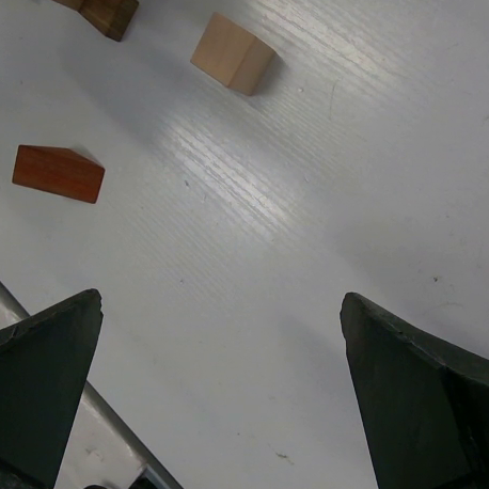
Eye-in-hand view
Looking at the small light tan cube at [230, 53], how wide is it? 0.039 m.
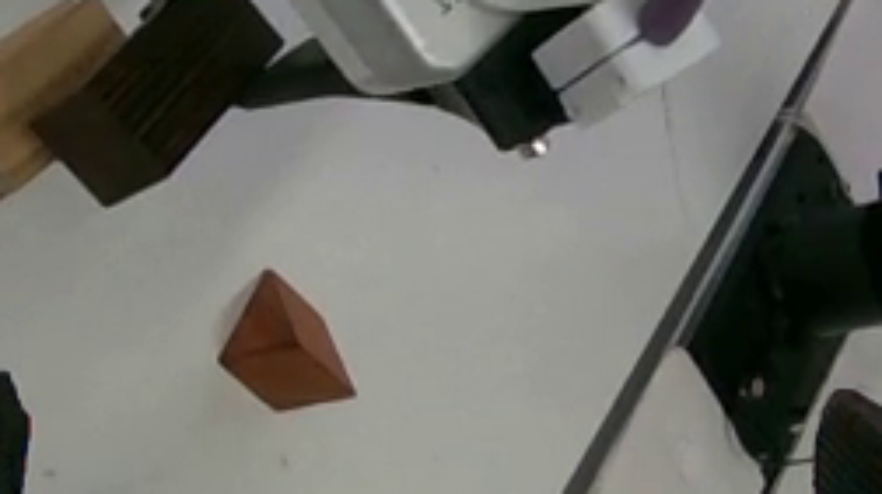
Looking at the dark brown block at [169, 85], how wide is it? 0.029 m.
